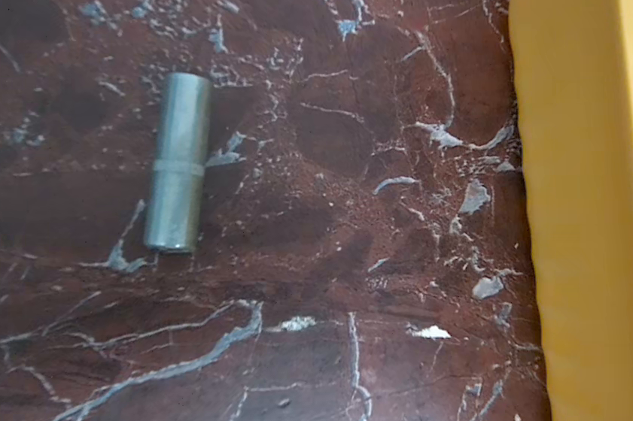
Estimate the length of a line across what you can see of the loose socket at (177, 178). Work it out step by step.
Actual size ≈ 4.8 cm
Edges: (168, 252), (192, 75)
Size in pixels = √((192 - 168)² + (252 - 75)²) = 179 px
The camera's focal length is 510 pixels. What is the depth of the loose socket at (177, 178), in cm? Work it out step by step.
Distance = focal length · actual size / size in pixels = 510 · 4.8 / 179 = 13.7 cm
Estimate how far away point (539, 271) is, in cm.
18.6
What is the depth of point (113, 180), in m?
0.152
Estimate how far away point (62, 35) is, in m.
0.151
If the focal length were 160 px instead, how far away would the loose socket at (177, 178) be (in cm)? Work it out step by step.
Distance = focal length · actual size / size in pixels = 160 · 4.8 / 179 = 4.3 cm
